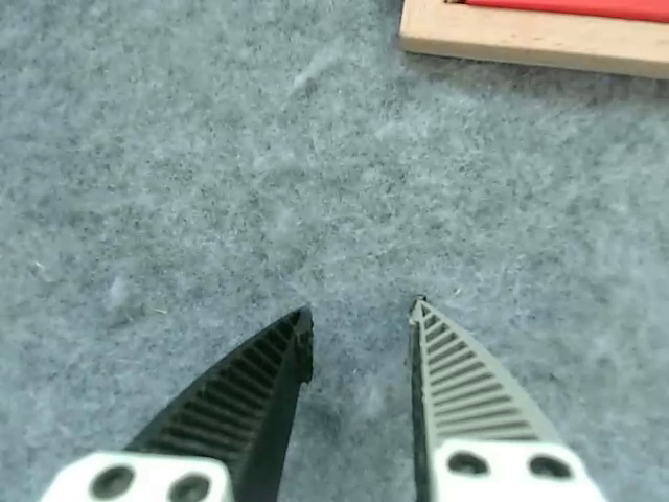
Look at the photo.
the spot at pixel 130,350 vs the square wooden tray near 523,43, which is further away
spot at pixel 130,350
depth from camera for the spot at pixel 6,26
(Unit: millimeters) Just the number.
144
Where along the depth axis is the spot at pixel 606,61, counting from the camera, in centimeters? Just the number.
11.1
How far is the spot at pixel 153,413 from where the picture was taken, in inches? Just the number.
5.2
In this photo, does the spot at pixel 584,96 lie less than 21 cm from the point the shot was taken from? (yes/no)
Yes.
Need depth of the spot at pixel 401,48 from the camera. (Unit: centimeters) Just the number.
12.2
